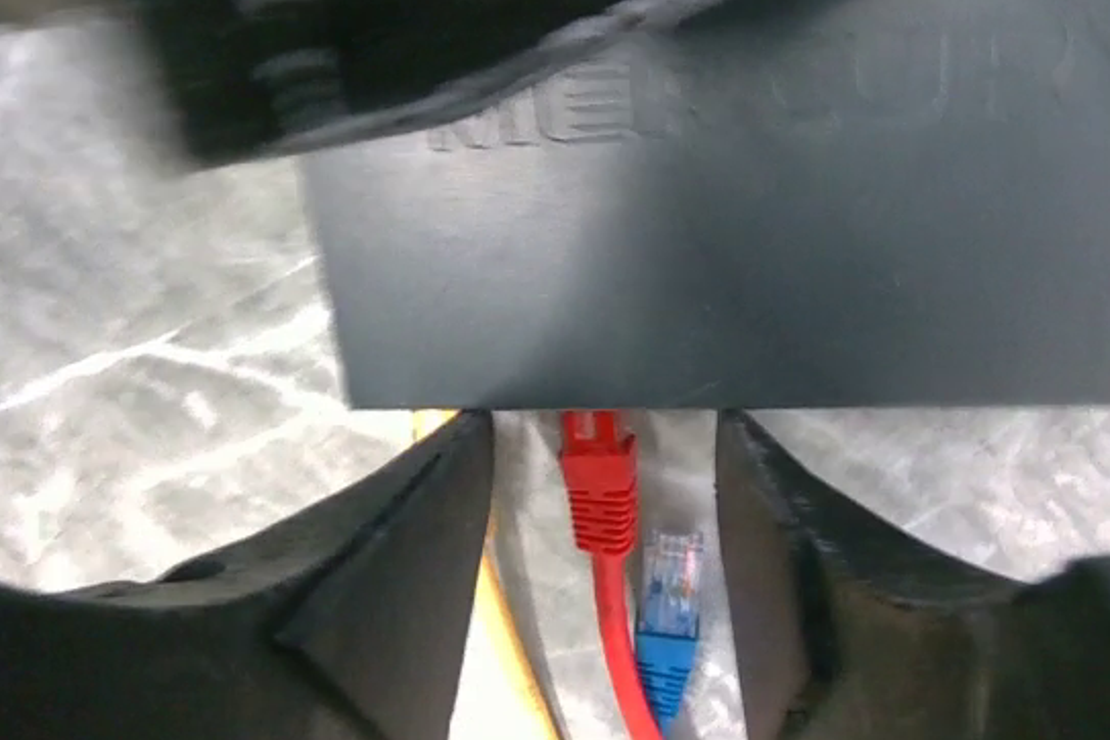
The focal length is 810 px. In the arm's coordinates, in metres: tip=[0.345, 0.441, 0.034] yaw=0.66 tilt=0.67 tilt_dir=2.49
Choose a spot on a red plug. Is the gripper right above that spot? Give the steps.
Red plug: pixel (597, 475)
Spot straight below the gripper: (599, 422)
Error right in the picture ≈ 0.001 m
Error up in the picture ≈ -0.008 m
Picture right, in the arm's axes = (cos(yaw), sin(yaw)) = (cos(0.66), sin(0.66)) = (0.790, 0.613)
Picture up, in the arm's axes = (-sin(yaw), cos(yaw)) = (-0.613, 0.790)
Move = error right × picture right + error up × picture up = 0.001 × (0.790, 0.613) + (-0.008) × (-0.613, 0.790) = (0.006, -0.006) m
Goal = tip + move = (0.345, 0.441) + (0.006, -0.006) = (0.351, 0.435) m
Length of the move = √(0.006² + (-0.006)²) = 0.008 m
Lined up (within 0.02 m)? 0.008 < 0.02, so yes
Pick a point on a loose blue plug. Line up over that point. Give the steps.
Loose blue plug: pixel (667, 577)
Spot straight below the gripper: (599, 422)
Error right in the picture ≈ 0.011 m
Error up in the picture ≈ -0.039 m
Picture right, in the arm's axes = (cos(yaw), sin(yaw)) = (cos(0.66), sin(0.66)) = (0.790, 0.613)
Picture up, in the arm's axes = (-sin(yaw), cos(yaw)) = (-0.613, 0.790)
Move = error right × picture right + error up × picture up = 0.011 × (0.790, 0.613) + (-0.039) × (-0.613, 0.790) = (0.033, -0.024) m
Goal = tip + move = (0.345, 0.441) + (0.033, -0.024) = (0.378, 0.417) m
Length of the move = √(0.033² + (-0.024)²) = 0.041 m
Lined up before the move (within 0.02 m)? 0.041 ≥ 0.02, so no
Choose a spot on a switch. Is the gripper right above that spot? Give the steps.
Switch: pixel (777, 225)
Spot straight below the gripper: (599, 422)
Error right in the picture ≈ 0.031 m
Error up in the picture ≈ 0.039 m
Picture right, in the arm's axes = (cos(yaw), sin(yaw)) = (cos(0.66), sin(0.66)) = (0.790, 0.613)
Picture up, in the arm's axes = (-sin(yaw), cos(yaw)) = (-0.613, 0.790)
Move = error right × picture right + error up × picture up = 0.031 × (0.790, 0.613) + 0.039 × (-0.613, 0.790) = (0.001, 0.050) m
Goal = tip + move = (0.345, 0.441) + (0.001, 0.050) = (0.346, 0.491) m
Length of the move = √(0.001² + 0.050²) = 0.050 m
Lined up (within 0.02 m)? 0.050 ≥ 0.02, so no
